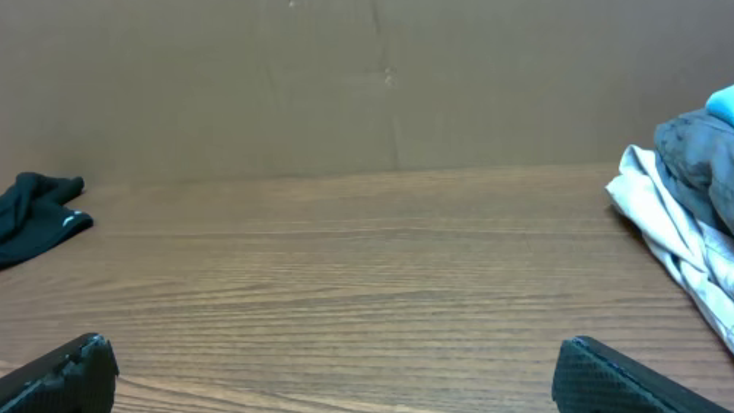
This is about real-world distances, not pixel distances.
est. distance pixel <534, 132> to pixel <266, 253>:
13.9 in
estimated depth of pixel <402, 155>:
25.0 in
Euclidean distance pixel <679, 283> to pixel <38, 162>:
35.3 in
viewer distance to pixel <38, 162>:
30.0 in
farther target (pixel <266, 253>, pixel <196, 187>):
pixel <196, 187>
